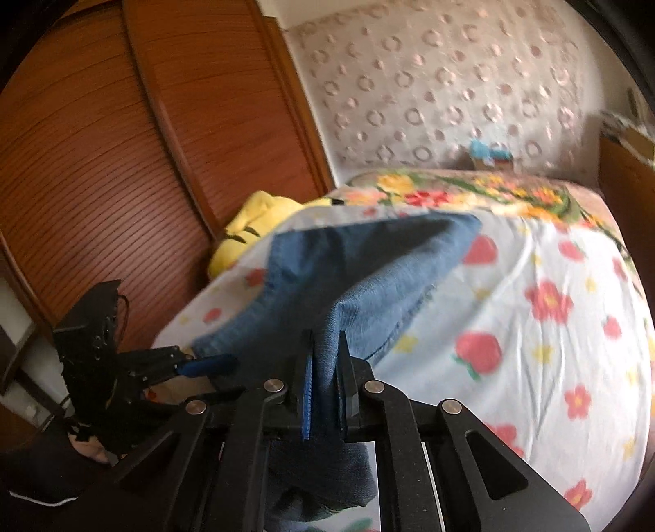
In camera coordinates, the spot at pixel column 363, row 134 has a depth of 1.913 meters.
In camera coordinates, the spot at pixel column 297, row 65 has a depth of 1.698 meters.
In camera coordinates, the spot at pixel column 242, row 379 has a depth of 0.211 meters.
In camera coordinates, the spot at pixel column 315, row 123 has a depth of 2.033 meters.
